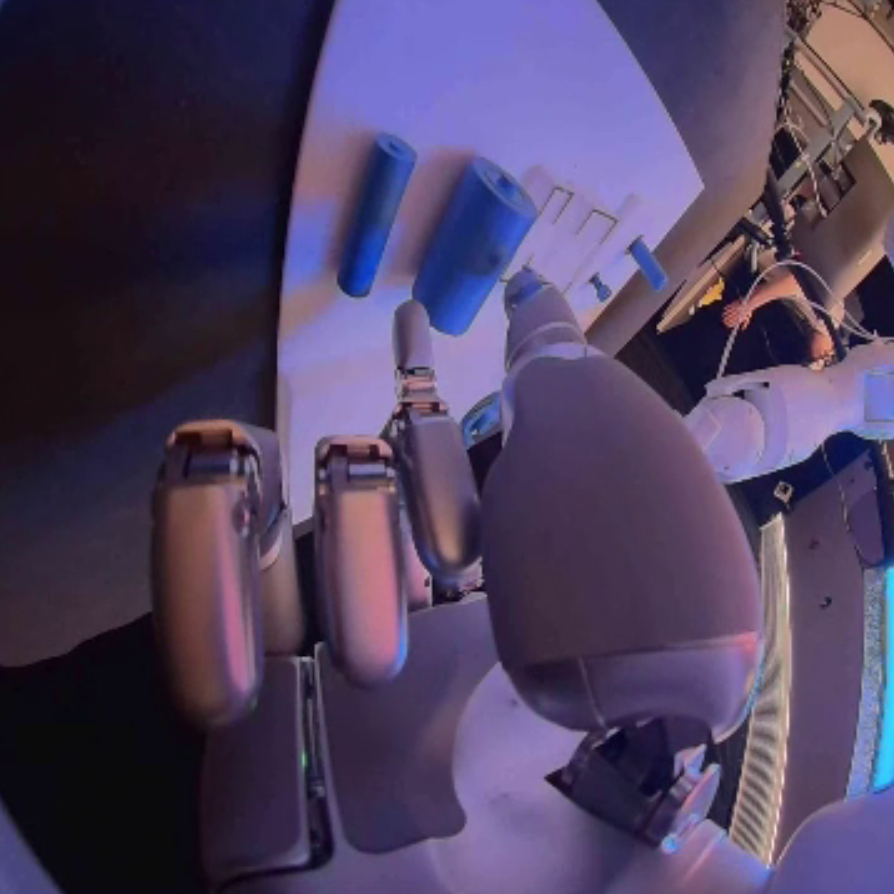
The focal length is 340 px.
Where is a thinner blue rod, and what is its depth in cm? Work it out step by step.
Location: (375, 213)
Endpoints: (347, 291), (398, 139)
Span in the image = √((398 − 347)² + (291 − 139)²) = 160 px
True span ≈ 4.7 cm
Distance from the camera = focal length × true span ÷ span in the image = 340 × 4.7 ÷ 160 = 10.0 cm
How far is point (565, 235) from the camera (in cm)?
17.8
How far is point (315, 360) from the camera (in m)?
0.154
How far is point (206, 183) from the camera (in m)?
0.069
